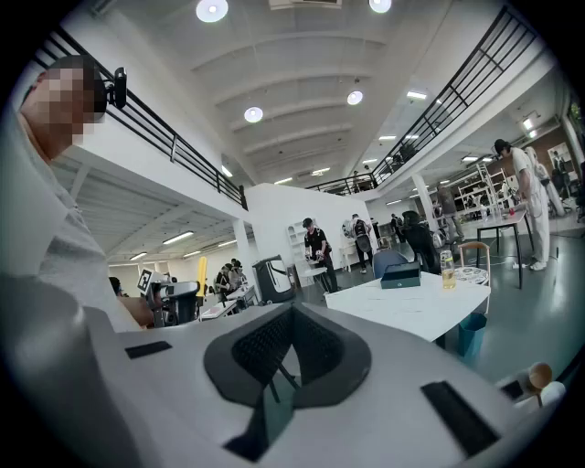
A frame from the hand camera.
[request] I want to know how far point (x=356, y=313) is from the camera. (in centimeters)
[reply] 60.9 centimeters
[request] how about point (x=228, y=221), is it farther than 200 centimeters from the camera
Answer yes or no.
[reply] yes
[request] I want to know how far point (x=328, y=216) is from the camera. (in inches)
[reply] 169.9 inches
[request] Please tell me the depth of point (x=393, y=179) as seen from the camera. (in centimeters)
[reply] 439.0 centimeters
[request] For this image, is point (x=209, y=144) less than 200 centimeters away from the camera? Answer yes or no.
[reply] no
